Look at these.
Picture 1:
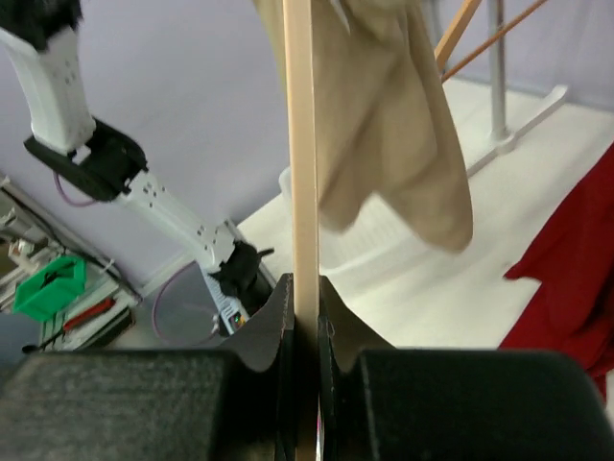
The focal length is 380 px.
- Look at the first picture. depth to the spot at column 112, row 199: 0.535 m
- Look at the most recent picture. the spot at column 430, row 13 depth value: 0.953 m
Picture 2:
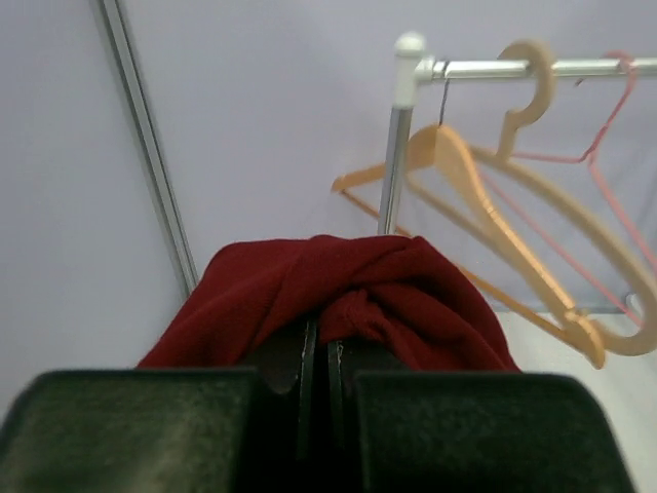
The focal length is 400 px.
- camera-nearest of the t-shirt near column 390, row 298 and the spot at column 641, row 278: the t-shirt near column 390, row 298
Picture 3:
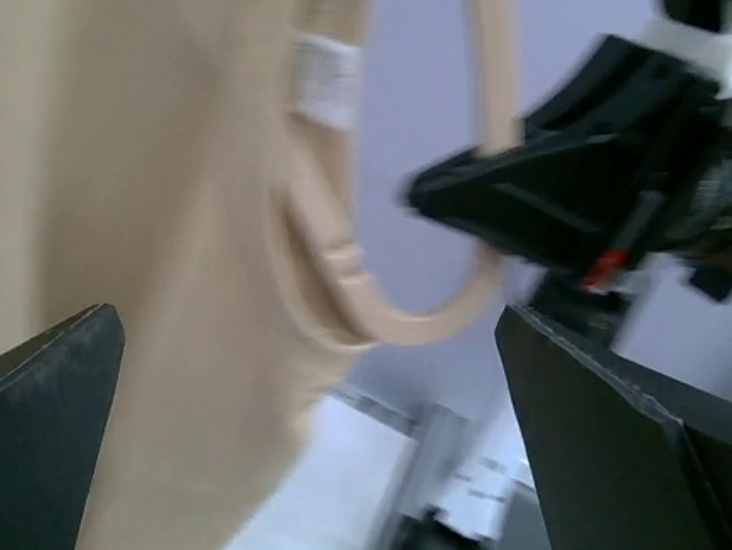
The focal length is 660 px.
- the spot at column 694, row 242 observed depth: 0.300 m
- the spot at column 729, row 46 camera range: 0.281 m
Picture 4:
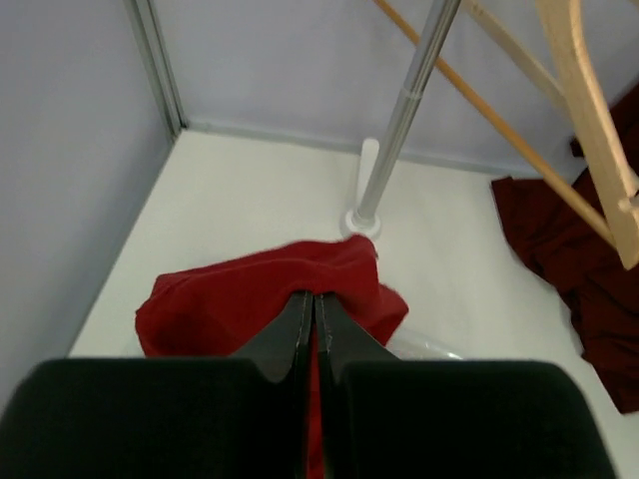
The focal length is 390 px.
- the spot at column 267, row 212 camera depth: 0.603 m
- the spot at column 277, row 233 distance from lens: 0.582 m
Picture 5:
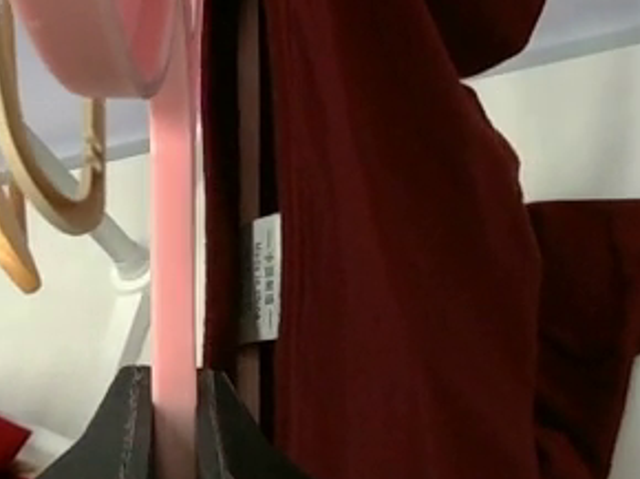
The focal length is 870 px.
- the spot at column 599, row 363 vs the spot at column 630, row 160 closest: the spot at column 599, row 363
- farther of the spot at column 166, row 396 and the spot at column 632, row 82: the spot at column 632, row 82
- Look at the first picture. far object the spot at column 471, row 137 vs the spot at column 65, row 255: the spot at column 65, row 255
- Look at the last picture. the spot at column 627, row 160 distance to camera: 0.629 m
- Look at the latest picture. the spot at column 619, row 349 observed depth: 0.537 m
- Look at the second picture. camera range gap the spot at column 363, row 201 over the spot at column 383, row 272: 0.581 m
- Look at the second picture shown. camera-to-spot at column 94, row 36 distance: 0.498 m
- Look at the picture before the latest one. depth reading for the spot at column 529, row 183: 0.669 m
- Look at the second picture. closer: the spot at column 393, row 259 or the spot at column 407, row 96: the spot at column 393, row 259
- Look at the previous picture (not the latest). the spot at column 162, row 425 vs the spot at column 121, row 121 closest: the spot at column 162, row 425
